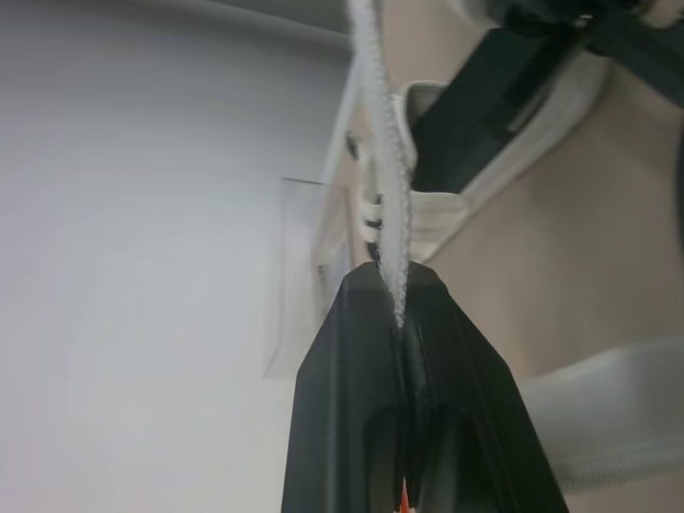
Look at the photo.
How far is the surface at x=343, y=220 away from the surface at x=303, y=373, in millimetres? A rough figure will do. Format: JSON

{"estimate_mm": 534}

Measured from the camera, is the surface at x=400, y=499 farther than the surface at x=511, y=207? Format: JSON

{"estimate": false}

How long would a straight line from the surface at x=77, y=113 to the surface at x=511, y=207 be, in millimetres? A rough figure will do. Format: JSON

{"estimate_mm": 906}

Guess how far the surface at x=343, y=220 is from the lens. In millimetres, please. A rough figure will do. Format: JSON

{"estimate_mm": 593}

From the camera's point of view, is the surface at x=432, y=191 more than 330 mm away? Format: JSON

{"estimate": false}

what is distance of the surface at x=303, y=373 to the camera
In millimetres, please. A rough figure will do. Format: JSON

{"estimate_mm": 64}

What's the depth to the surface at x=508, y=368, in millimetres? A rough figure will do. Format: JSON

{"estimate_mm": 64}

